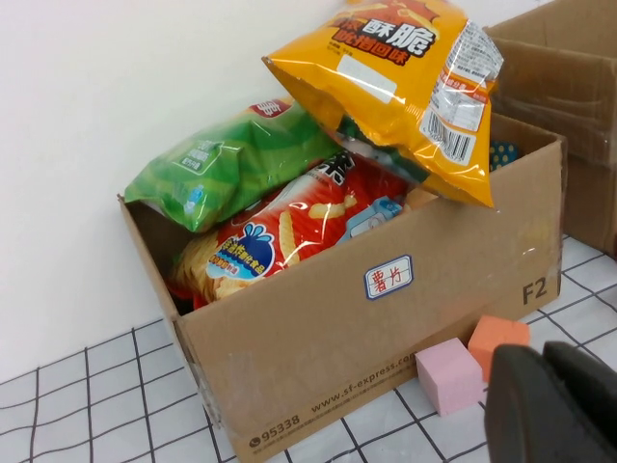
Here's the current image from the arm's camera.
Pixel (521, 153) is farther from the camera than pixel (375, 28) by 9 cm.
From the camera's viewpoint, the farther of pixel (280, 65) and pixel (588, 91) is pixel (588, 91).
Of pixel (254, 230) and pixel (613, 41), the camera is closer to pixel (254, 230).
The depth of pixel (559, 415) is 8 cm.
Pixel (254, 230) lies at a distance from pixel (588, 91) of about 29 cm.
Pixel (280, 65) and pixel (375, 28) are 8 cm apart.
